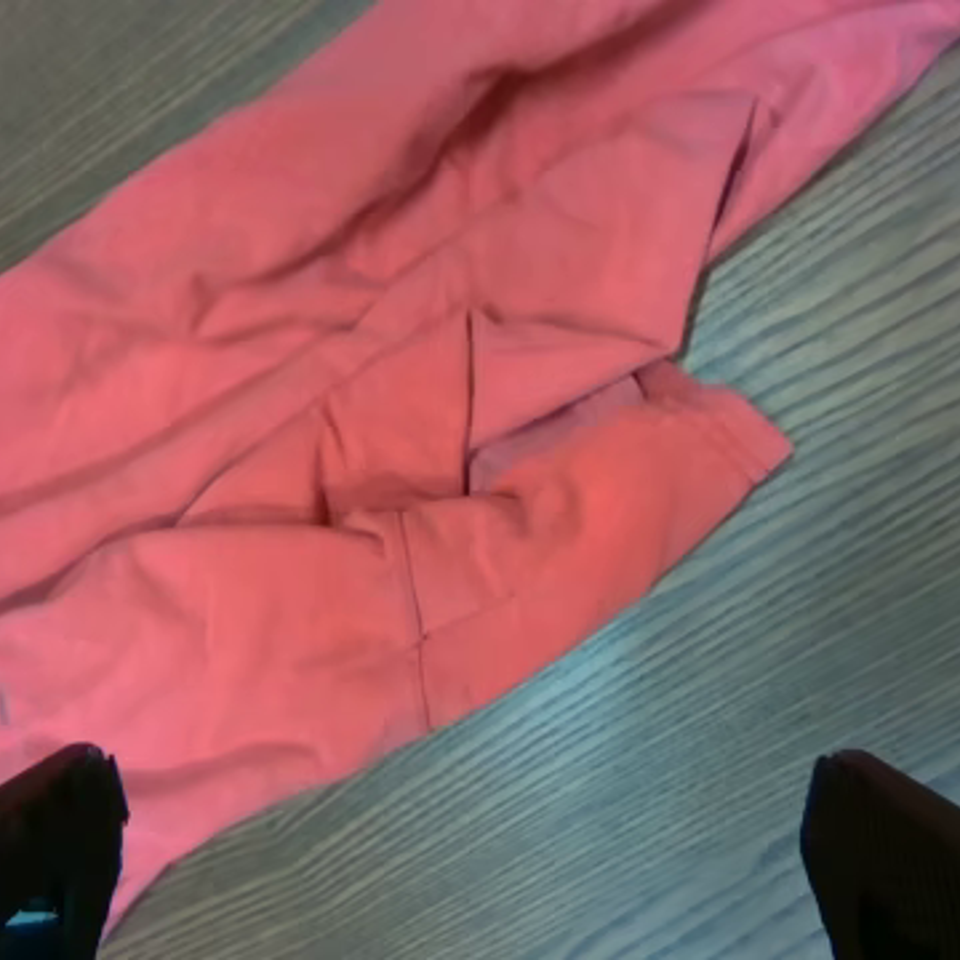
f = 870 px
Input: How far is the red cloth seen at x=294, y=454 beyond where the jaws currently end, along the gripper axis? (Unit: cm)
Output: Something like 24.8 cm.
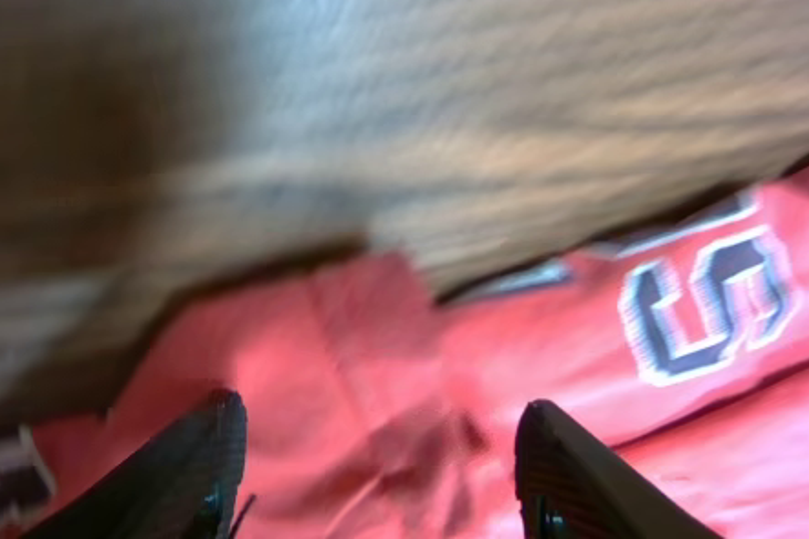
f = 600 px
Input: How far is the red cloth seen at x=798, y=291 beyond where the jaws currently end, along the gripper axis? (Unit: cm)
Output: Something like 7.0 cm.
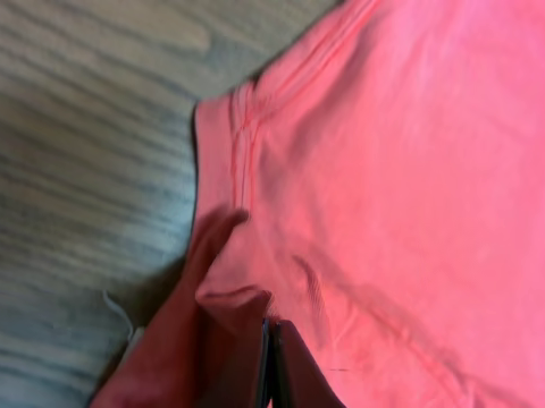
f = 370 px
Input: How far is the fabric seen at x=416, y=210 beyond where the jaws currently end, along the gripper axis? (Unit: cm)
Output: Something like 8.2 cm.
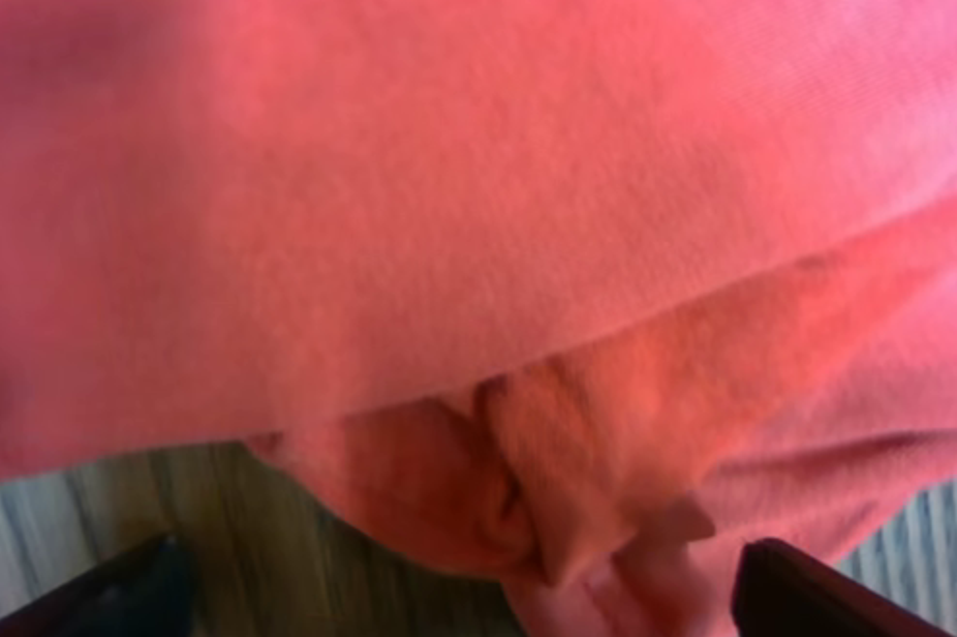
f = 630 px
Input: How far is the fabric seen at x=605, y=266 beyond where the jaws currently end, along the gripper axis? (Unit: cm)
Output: Something like 1.6 cm.
